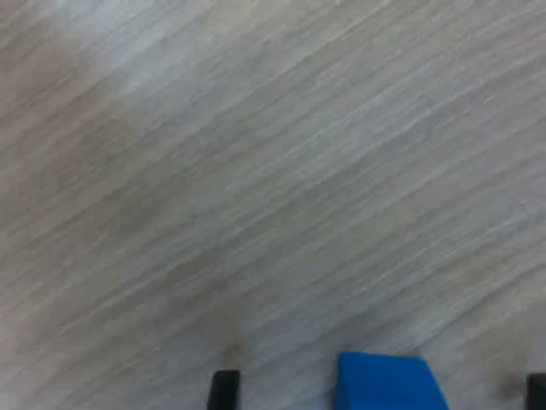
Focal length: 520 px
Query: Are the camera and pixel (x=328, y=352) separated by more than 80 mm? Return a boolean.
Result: True
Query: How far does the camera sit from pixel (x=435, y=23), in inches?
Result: The depth is 5.2 in.
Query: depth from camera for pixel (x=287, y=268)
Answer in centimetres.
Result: The camera is 14.9 cm from pixel (x=287, y=268).
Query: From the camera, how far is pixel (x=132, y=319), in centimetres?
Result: The depth is 15.3 cm.
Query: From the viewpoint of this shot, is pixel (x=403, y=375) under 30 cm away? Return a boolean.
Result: True
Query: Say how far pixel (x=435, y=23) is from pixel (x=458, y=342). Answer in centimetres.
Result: I get 8.9 cm.
